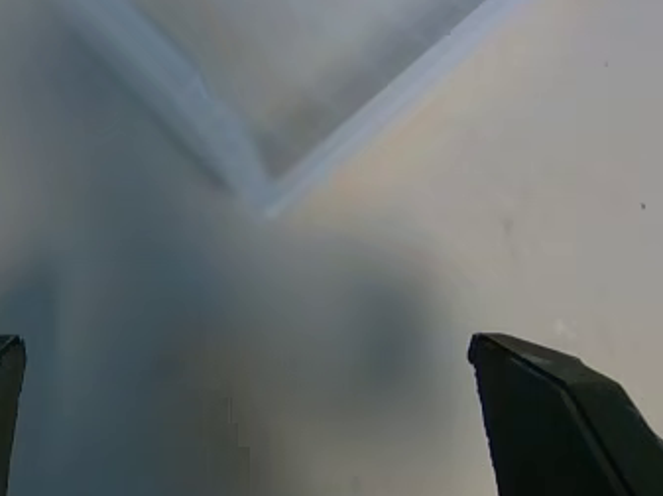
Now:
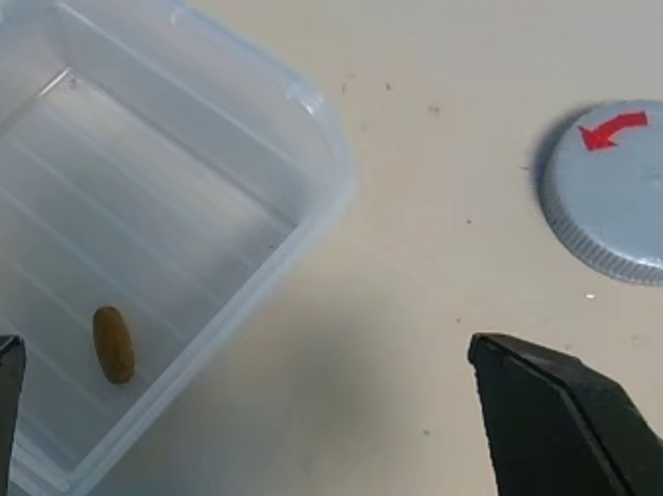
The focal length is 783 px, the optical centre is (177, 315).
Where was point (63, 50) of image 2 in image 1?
out of view
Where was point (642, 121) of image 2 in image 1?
out of view
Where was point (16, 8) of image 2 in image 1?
out of view
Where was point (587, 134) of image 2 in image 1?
out of view
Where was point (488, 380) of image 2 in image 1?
on the gripper
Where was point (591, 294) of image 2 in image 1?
out of view
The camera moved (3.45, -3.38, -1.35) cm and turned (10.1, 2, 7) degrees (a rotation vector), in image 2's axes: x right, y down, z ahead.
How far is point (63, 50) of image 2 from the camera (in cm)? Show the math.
Same point in image 1: out of view, so can't triangulate
Estimated depth: about 23.5 cm
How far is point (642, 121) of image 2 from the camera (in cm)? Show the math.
Same point in image 1: out of view, so can't triangulate
Estimated depth: about 21.1 cm
